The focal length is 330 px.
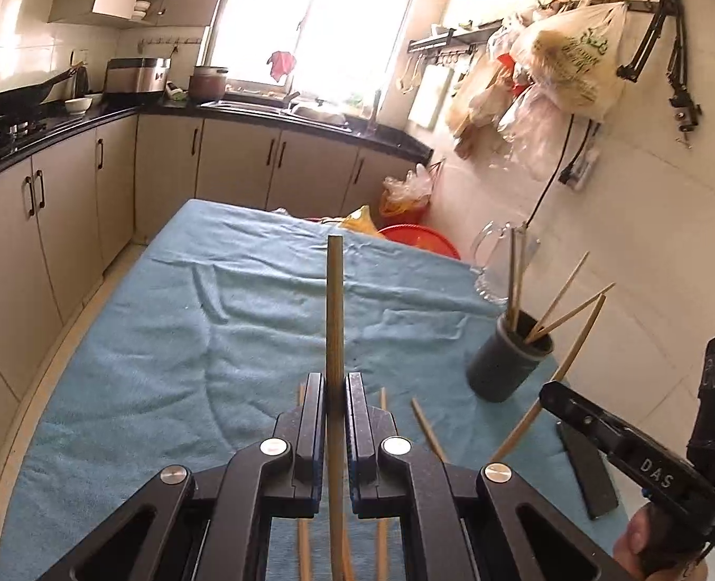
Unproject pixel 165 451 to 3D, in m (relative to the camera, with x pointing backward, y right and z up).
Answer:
(-0.206, -0.154, -0.130)

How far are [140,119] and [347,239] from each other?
4.354 ft

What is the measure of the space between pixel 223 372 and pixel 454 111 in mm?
1217

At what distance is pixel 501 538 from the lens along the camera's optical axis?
0.04 meters

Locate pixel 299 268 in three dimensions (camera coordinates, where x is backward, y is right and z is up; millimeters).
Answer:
(-487, -87, 33)

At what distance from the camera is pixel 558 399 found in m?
0.16

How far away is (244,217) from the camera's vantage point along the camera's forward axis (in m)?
0.57

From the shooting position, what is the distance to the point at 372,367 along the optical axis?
372 mm

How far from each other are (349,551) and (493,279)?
547 millimetres

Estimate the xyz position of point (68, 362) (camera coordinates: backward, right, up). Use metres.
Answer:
(-0.218, -0.280, -0.070)

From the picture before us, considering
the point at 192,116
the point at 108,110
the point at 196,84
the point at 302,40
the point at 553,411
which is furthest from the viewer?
the point at 302,40

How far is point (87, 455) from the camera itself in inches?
6.56

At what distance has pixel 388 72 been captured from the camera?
1620 millimetres

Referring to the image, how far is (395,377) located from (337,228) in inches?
14.42

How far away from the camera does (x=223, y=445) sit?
0.766ft

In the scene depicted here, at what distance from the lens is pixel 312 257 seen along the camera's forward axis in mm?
526

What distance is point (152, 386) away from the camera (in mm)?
248

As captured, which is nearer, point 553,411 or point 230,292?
point 553,411

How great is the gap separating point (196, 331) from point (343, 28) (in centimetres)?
203.4

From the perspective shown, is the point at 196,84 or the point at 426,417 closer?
the point at 426,417

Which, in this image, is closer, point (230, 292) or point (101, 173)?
point (230, 292)

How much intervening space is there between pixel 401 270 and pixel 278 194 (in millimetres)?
1094

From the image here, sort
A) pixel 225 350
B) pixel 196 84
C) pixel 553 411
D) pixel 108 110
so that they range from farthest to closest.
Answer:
pixel 196 84 > pixel 108 110 > pixel 225 350 > pixel 553 411
